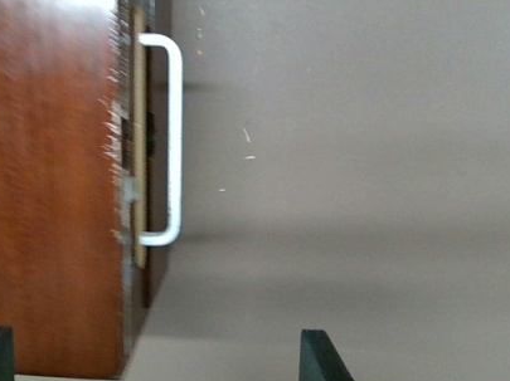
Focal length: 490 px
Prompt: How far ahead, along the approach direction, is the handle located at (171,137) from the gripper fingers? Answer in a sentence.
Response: The fingertips would draw even with the handle located at (171,137) after a forward move of 21.9 centimetres.

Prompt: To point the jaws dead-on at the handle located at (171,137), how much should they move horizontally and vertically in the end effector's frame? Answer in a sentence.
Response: To line the gripper up with the handle located at (171,137) in its own frame, it should move 0.3 centimetres to the left and 5.8 centimetres up.

